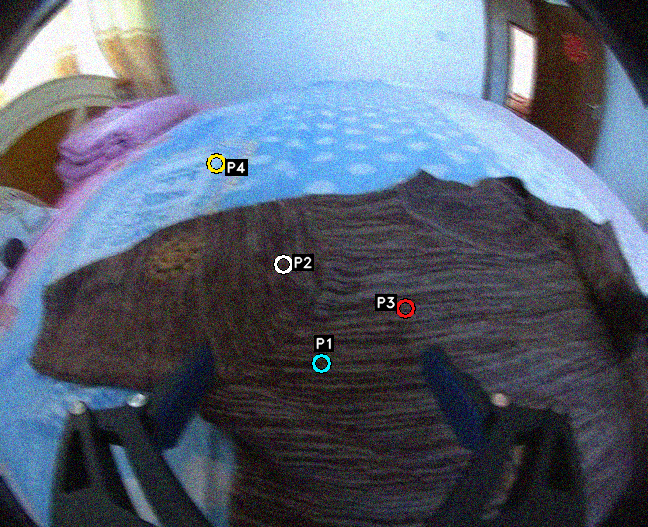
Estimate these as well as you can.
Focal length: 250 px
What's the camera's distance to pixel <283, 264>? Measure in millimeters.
approx. 161 mm
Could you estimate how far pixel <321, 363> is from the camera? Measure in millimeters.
approx. 118 mm
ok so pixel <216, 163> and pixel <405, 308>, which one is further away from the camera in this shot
pixel <216, 163>
